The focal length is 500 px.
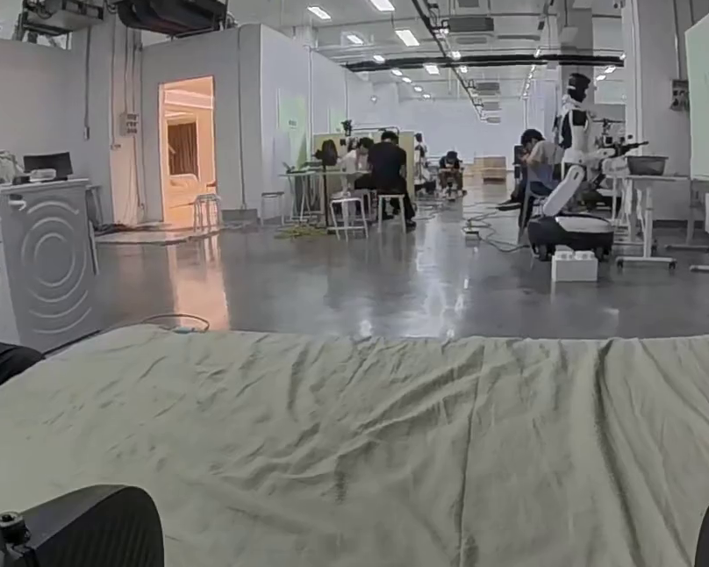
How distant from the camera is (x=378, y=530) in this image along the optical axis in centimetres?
46.6

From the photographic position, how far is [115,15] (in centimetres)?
642.2

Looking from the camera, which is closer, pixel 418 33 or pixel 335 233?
pixel 335 233

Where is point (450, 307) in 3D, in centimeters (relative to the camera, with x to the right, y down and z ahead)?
(59.0, 15.2, 304.4)

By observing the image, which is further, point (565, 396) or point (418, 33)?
point (418, 33)

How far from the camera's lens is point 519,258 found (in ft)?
13.634

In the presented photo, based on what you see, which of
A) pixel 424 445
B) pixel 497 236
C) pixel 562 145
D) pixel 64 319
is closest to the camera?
pixel 424 445

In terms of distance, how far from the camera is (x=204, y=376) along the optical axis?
0.879 m

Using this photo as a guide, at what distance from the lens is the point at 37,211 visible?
216.9cm

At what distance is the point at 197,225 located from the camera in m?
6.935

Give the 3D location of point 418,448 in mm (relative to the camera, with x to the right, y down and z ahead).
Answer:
(77, 211, 614)

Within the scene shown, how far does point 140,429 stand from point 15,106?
7358mm

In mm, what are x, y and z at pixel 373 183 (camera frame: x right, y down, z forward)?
(210, -1170, 5799)

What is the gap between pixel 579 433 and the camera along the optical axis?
59.8cm

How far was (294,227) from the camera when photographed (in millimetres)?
6302

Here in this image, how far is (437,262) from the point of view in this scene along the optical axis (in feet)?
13.909

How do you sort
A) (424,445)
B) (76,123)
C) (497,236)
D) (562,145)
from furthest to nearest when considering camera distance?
(76,123), (497,236), (562,145), (424,445)

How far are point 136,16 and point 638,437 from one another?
7.591 meters

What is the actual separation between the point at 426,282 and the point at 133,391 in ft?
9.878

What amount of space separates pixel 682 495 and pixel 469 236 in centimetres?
483.8

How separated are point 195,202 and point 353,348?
6475 millimetres

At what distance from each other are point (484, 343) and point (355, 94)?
7154 mm

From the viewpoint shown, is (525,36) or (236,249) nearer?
(236,249)
